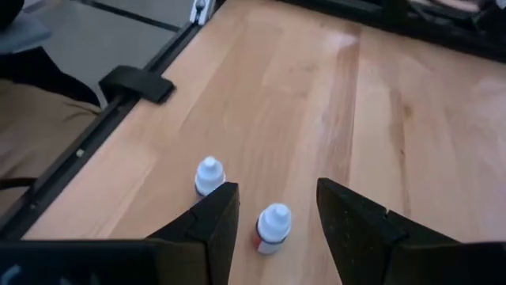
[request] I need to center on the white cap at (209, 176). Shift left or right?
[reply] Left!
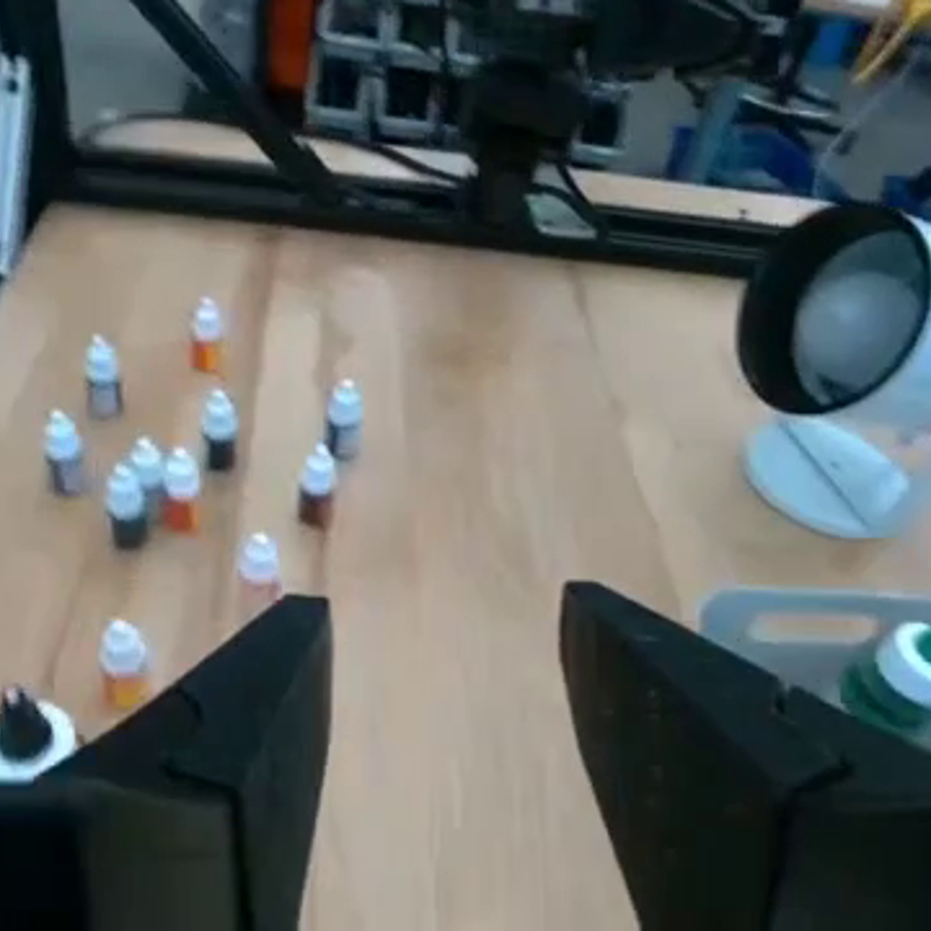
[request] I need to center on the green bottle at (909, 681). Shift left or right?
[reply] Right!
